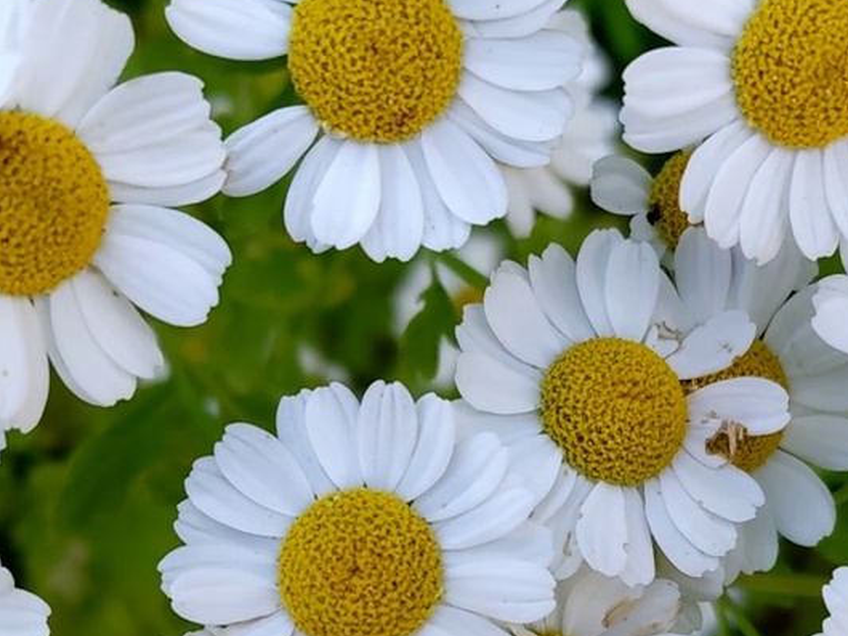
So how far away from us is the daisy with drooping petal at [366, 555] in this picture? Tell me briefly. From the lens, the daisy with drooping petal at [366, 555] is about 10.3 centimetres away.
